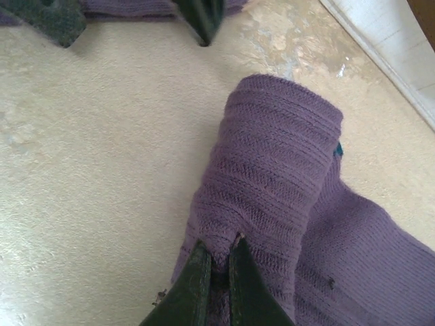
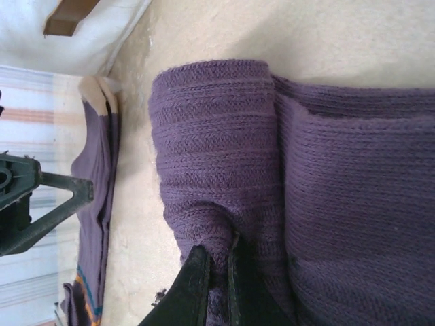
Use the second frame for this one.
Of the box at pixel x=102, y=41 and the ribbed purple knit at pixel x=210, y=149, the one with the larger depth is the box.
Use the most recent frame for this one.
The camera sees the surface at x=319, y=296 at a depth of 0.080 m.
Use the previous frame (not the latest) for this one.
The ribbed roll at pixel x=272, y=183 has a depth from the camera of 0.090 m.
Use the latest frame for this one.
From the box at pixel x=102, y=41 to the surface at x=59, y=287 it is 0.611 m.
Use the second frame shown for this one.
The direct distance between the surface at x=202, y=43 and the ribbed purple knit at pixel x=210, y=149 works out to 0.087 m.
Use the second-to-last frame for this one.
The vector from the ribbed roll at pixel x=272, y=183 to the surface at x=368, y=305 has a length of 0.094 m.
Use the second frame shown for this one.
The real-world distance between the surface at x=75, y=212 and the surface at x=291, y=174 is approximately 0.168 m.
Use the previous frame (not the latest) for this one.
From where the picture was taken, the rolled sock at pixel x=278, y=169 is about 0.090 m away.
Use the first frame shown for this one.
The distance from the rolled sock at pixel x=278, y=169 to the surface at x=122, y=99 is 0.075 m.
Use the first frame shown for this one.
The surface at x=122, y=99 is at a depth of 0.118 m.
